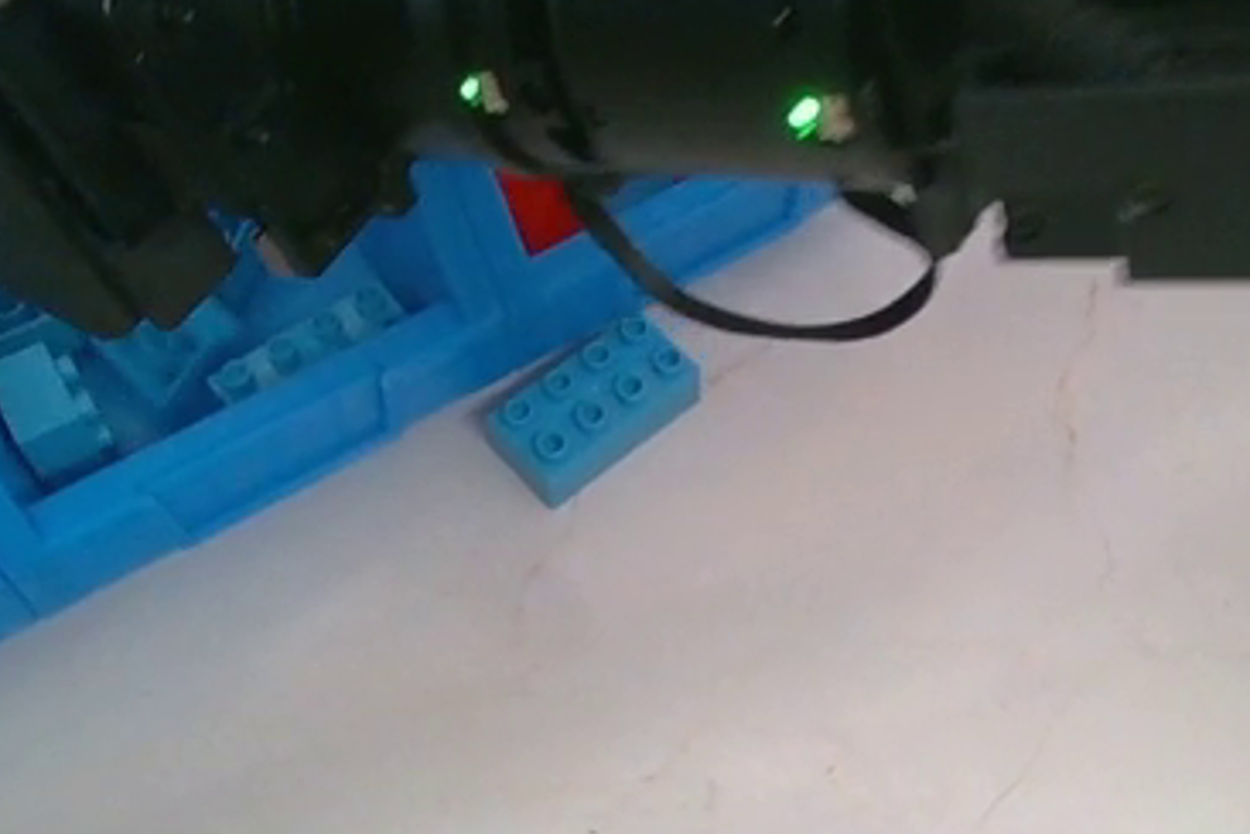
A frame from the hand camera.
1. A bar sliding in from the right side of the image would reach which one last, the blue brick at (x=626, y=387) or the light-blue lego at (x=162, y=364)?
the light-blue lego
2. Is a small rightward camera yaw a good way to centre the light-blue lego at (x=162, y=364)?
no
